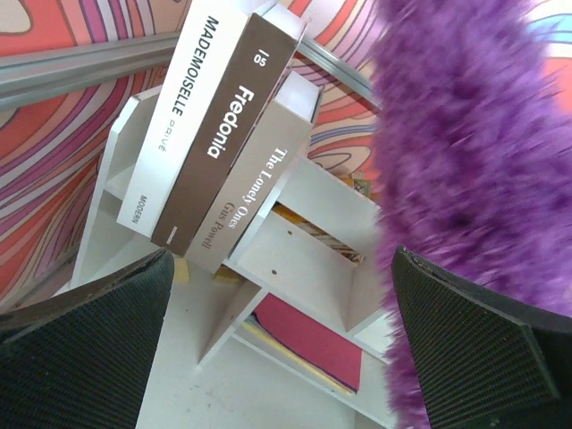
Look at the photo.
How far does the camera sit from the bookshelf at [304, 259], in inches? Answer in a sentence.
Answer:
The estimated depth of the bookshelf at [304, 259] from the camera is 20.7 inches.
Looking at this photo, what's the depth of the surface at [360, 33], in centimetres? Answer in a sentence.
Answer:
Seen from the camera, the surface at [360, 33] lies at a depth of 63.7 centimetres.
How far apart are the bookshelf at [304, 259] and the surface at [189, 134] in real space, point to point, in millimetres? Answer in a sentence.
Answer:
The segment joining the bookshelf at [304, 259] and the surface at [189, 134] has a length of 273 millimetres.
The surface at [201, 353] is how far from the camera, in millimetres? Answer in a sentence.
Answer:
The camera is separated from the surface at [201, 353] by 608 millimetres.
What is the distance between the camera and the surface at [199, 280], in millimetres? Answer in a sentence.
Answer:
The range from the camera to the surface at [199, 280] is 713 millimetres.
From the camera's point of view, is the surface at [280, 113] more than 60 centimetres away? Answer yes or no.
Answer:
No
